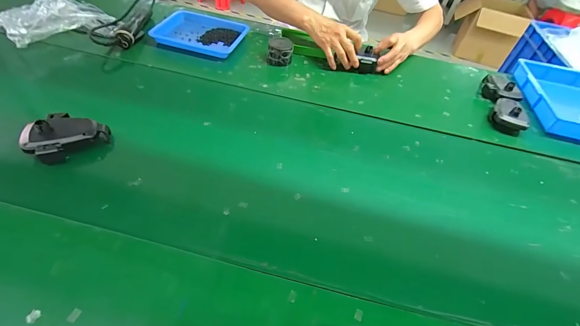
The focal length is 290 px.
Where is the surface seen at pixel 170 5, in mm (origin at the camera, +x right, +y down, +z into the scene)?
(-390, -511, 933)

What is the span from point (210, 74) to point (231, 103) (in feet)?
0.373

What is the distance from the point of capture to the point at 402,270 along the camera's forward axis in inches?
15.83

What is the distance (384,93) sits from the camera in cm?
69.5

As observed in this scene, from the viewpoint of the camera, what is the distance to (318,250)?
0.404 metres

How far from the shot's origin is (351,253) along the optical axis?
0.406 meters

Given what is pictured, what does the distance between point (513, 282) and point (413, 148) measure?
10.76 inches

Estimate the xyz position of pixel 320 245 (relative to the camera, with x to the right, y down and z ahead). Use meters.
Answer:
(0.044, 0.118, 0.409)

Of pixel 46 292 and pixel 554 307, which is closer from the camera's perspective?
pixel 46 292

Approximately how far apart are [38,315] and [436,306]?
46.1cm

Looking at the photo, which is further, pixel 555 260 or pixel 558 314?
pixel 555 260

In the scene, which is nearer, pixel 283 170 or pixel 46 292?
pixel 46 292

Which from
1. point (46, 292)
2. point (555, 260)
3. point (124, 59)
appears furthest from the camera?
point (124, 59)

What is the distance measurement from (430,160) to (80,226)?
0.581 meters

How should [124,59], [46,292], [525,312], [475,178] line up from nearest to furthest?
1. [46,292]
2. [525,312]
3. [475,178]
4. [124,59]

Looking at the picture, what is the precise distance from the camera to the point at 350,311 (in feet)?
1.134

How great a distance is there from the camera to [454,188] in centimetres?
51.3

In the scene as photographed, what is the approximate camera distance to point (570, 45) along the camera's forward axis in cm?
109.2

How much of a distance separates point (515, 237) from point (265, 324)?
1.340 ft

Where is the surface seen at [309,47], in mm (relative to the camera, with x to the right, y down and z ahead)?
(53, -320, 797)

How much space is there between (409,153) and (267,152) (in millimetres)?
281

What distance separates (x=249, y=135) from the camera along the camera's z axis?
55.7 centimetres

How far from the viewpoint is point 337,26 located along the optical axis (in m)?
0.709
